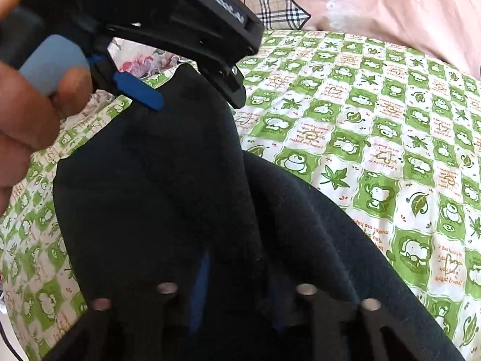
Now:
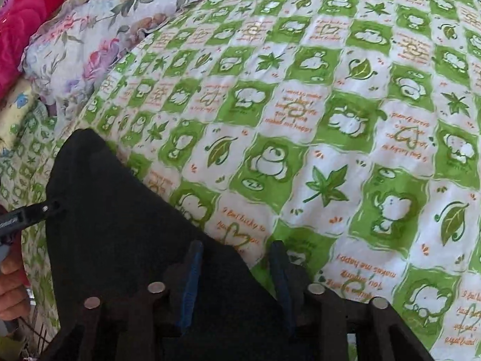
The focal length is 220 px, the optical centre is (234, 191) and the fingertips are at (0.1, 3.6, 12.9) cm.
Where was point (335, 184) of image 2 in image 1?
[340, 177]
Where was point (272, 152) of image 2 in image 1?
[296, 157]
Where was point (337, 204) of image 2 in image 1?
[342, 189]
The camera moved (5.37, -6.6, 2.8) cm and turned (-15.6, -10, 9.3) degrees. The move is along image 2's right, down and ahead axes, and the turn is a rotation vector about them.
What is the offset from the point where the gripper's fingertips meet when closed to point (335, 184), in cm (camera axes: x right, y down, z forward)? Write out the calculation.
In image 1: (340, 177)
Lens distortion: small
With the camera's turn undone = (340, 177) rotated by (15.6, 10, -9.3) degrees = (393, 85)
Parallax in y = 85 − 184 = -99 px
Pixels from centre = 85 − 191 = -106 px
Depth = (focal length × move down − pixels from centre × move ahead) / parallax = (220 × (-6.6) − (-106) × 2.8) / (-99) = (-1452 − (-296.8)) / (-99) = -1155.2 / (-99) = 11.7 cm
Right of the camera ≈ 5.9 cm
Down from the camera ≈ -0.4 cm
Offset = (right, down, depth) − fingertips = (5.9, -0.4, 11.7) − (0.1, 3.6, 12.9) = (5.8, -4.0, -1.2) cm
Between the fingers? no
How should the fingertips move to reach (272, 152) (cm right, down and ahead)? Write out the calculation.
In image 1: (296, 157)
Lens distortion: small
With the camera's turn undone = (296, 157) rotated by (15.6, 10, -9.3) degrees = (336, 71)
Parallax in y = 71 − 152 = -81 px
Pixels from centre = 71 − 191 = -120 px
Depth = (focal length × move down − pixels from centre × move ahead) / parallax = (220 × (-6.6) − (-120) × 2.8) / (-81) = (-1452 − (-336)) / (-81) = -1116 / (-81) = 13.8 cm
Right of the camera = (x − centre x) × depth / focal length = (272 − 234) × 13.8 / 220 = 2.4 cm
Down from the camera = (y − centre y) × depth / focal length = (152 − 191) × 13.8 / 220 = -2.4 cm
Offset = (right, down, depth) − fingertips = (2.4, -2.4, 13.8) − (0.1, 3.6, 12.9) = (2.3, -6.0, 0.9) cm
Between the fingers? no
